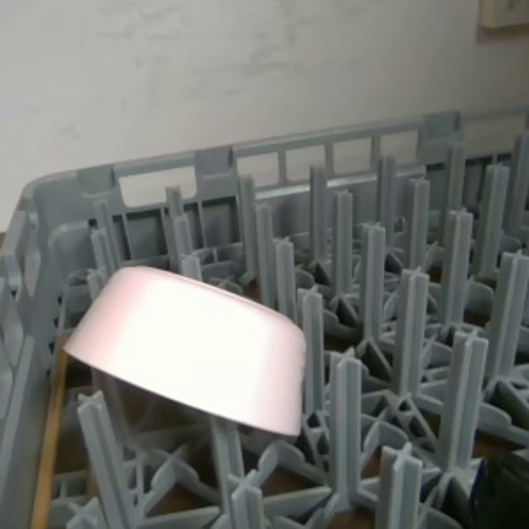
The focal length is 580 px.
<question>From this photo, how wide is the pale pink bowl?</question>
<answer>5.1 cm.</answer>
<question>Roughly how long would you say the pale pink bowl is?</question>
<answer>10.0 cm.</answer>
